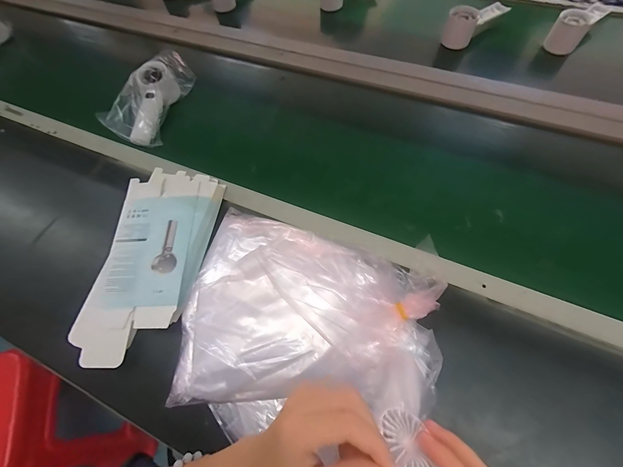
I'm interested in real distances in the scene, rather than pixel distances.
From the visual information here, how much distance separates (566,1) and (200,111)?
81.1 centimetres

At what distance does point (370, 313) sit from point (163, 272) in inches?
10.88

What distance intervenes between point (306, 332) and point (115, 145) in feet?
1.582

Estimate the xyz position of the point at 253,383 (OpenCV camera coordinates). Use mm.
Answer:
(-68, 176, 342)

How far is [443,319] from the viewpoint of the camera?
365mm

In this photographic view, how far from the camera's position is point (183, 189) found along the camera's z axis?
1.436ft

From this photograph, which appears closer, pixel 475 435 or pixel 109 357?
pixel 475 435

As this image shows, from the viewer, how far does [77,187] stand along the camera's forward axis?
1.639 feet

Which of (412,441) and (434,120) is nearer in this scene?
(412,441)

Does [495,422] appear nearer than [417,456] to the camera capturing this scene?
No

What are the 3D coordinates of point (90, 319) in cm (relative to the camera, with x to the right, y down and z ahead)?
(-28.8, 11.2, 37.8)

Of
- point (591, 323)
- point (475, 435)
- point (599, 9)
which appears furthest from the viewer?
point (599, 9)

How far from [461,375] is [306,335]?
18.7 cm

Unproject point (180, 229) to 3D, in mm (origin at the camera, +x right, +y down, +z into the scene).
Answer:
(-189, -7, 417)

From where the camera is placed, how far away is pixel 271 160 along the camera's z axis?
506 mm

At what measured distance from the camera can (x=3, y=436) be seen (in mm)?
596

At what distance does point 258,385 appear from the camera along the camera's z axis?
1.122 feet

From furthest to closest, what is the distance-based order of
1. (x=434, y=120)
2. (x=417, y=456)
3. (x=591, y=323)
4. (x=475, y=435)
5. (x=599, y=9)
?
(x=599, y=9) → (x=434, y=120) → (x=591, y=323) → (x=475, y=435) → (x=417, y=456)

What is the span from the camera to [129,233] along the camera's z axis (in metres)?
0.413

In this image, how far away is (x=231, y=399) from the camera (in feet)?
1.129

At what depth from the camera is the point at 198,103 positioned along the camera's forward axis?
1.846 ft

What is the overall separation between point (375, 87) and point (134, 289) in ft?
1.706

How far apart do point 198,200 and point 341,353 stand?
0.964ft
